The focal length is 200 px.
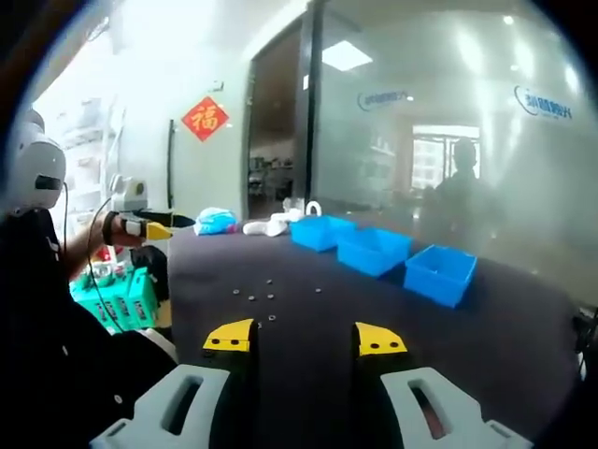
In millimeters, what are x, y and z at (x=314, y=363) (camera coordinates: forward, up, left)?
(173, -137, -6)

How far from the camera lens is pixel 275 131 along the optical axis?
137.6cm

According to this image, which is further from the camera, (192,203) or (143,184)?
(192,203)

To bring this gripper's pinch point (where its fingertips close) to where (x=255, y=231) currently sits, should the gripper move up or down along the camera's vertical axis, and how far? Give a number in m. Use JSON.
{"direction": "up", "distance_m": 0.053}

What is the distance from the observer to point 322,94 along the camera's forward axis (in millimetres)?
840

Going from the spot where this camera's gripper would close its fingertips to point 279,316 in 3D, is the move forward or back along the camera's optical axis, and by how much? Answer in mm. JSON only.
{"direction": "forward", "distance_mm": 119}

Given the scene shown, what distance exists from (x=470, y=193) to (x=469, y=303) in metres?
0.377

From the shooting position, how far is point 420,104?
1.605 ft

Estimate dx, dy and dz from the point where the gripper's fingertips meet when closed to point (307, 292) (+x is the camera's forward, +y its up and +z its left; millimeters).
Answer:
(178, -43, 13)

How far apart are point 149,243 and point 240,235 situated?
1.475 metres

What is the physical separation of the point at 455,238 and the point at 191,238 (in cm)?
82.5

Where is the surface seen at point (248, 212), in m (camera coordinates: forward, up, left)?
(1.821, 0.171, 0.577)

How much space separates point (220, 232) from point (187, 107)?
1.512m

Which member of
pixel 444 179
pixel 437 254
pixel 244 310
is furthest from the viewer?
pixel 444 179

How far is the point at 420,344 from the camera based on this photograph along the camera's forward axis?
18.1 centimetres

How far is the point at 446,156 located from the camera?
18.82 inches

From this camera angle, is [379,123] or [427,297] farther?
[379,123]

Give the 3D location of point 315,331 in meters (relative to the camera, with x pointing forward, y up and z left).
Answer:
(0.220, -0.123, -0.008)

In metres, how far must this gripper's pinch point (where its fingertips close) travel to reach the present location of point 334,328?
0.120

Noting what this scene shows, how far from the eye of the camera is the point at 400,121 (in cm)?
57.2

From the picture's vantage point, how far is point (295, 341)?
0.666 ft

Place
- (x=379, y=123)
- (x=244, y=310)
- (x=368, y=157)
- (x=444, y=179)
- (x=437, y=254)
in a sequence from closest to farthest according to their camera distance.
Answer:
(x=244, y=310)
(x=437, y=254)
(x=444, y=179)
(x=379, y=123)
(x=368, y=157)

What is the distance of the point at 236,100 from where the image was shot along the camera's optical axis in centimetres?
147.2

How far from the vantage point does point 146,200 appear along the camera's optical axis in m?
0.296

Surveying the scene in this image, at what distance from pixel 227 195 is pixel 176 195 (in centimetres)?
49.3

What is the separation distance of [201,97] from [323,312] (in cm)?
193.9

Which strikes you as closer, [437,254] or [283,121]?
[437,254]
